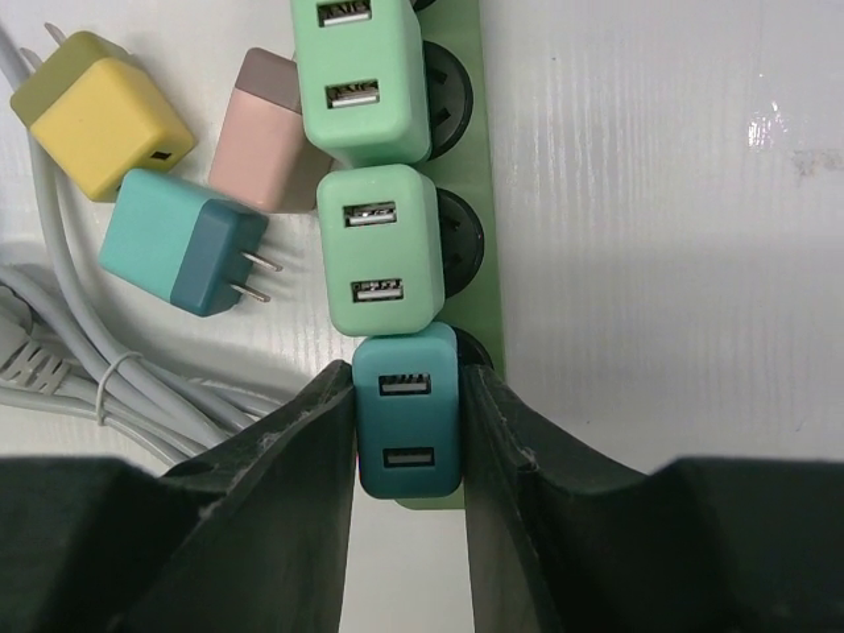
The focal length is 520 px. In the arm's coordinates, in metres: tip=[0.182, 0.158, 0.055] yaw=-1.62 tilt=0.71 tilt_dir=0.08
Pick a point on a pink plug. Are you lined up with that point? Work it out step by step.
Pink plug: at (267, 132)
Going straight down, the gripper lands at: (409, 377)
Offset right in the image ≈ -0.046 m
Offset up in the image ≈ 0.070 m
Image right, in the arm's axes = (cos(yaw), sin(yaw)) = (cos(-1.62), sin(-1.62)) = (-0.049, -0.999)
Image up, in the arm's axes = (-sin(yaw), cos(yaw)) = (0.999, -0.049)
Move = offset right × image right + offset up × image up = -0.046 × (-0.049, -0.999) + 0.070 × (0.999, -0.049) = (0.072, 0.043) m
Target = tip + move = (0.182, 0.158) + (0.072, 0.043) = (0.254, 0.201) m
Length of the move = √(0.072² + 0.043²) = 0.084 m
Lined up (within 0.02 m)? 0.084 ≥ 0.02, so no
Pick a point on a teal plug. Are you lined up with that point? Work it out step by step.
Teal plug: at (406, 430)
Going straight down, the gripper lands at: (409, 377)
Offset right in the image ≈ 0.002 m
Offset up in the image ≈ -0.006 m
Image right, in the arm's axes = (cos(yaw), sin(yaw)) = (cos(-1.62), sin(-1.62)) = (-0.049, -0.999)
Image up, in the arm's axes = (-sin(yaw), cos(yaw)) = (0.999, -0.049)
Move = offset right × image right + offset up × image up = 0.002 × (-0.049, -0.999) + (-0.006) × (0.999, -0.049) = (-0.006, -0.002) m
Target = tip + move = (0.182, 0.158) + (-0.006, -0.002) = (0.176, 0.156) m
Length of the move = √((-0.006)² + (-0.002)²) = 0.006 m
Lined up (within 0.02 m)? 0.006 < 0.02, so yes
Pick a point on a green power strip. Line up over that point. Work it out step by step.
Green power strip: at (480, 172)
Going straight down, the gripper lands at: (409, 377)
Offset right in the image ≈ 0.018 m
Offset up in the image ≈ 0.060 m
Image right, in the arm's axes = (cos(yaw), sin(yaw)) = (cos(-1.62), sin(-1.62)) = (-0.049, -0.999)
Image up, in the arm's axes = (-sin(yaw), cos(yaw)) = (0.999, -0.049)
Move = offset right × image right + offset up × image up = 0.018 × (-0.049, -0.999) + 0.060 × (0.999, -0.049) = (0.059, -0.021) m
Target = tip + move = (0.182, 0.158) + (0.059, -0.021) = (0.241, 0.137) m
Length of the move = √(0.059² + (-0.021)²) = 0.063 m
Lined up to begin with (within 0.02 m)? 0.063 ≥ 0.02, so no
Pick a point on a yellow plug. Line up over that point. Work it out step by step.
Yellow plug: at (99, 114)
Going straight down, the gripper lands at: (409, 377)
Offset right in the image ≈ -0.111 m
Offset up in the image ≈ 0.080 m
Image right, in the arm's axes = (cos(yaw), sin(yaw)) = (cos(-1.62), sin(-1.62)) = (-0.049, -0.999)
Image up, in the arm's axes = (-sin(yaw), cos(yaw)) = (0.999, -0.049)
Move = offset right × image right + offset up × image up = -0.111 × (-0.049, -0.999) + 0.080 × (0.999, -0.049) = (0.085, 0.107) m
Target = tip + move = (0.182, 0.158) + (0.085, 0.107) = (0.267, 0.265) m
Length of the move = √(0.085² + 0.107²) = 0.137 m
Lined up to begin with (within 0.02 m)? 0.137 ≥ 0.02, so no
